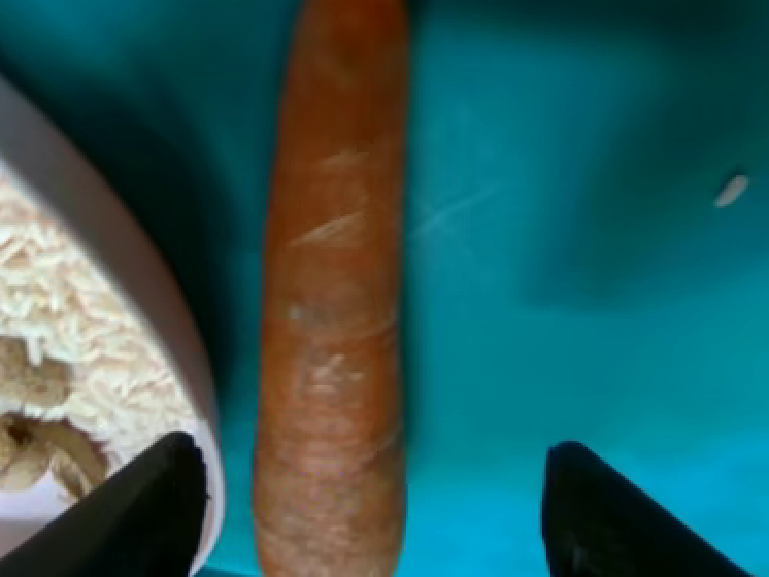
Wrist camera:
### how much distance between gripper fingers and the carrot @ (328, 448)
0.7 cm.

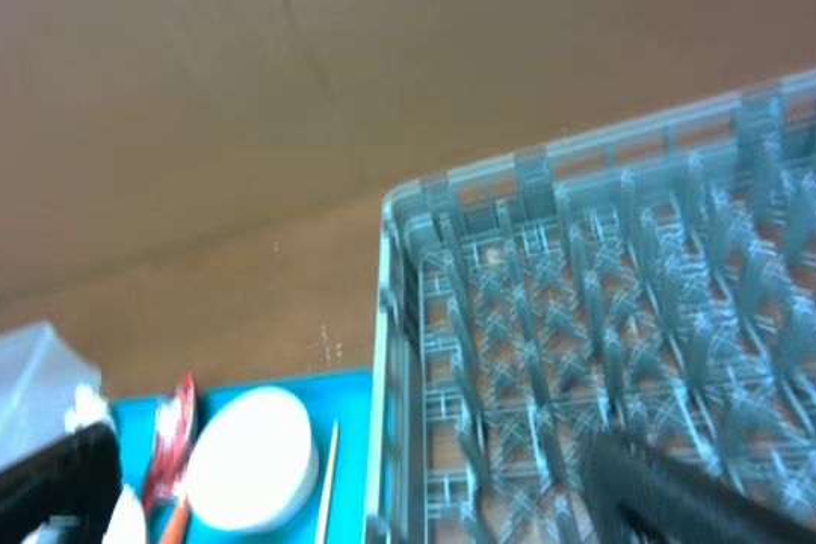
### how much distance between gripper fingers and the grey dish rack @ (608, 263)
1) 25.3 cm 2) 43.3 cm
2) 43.3 cm

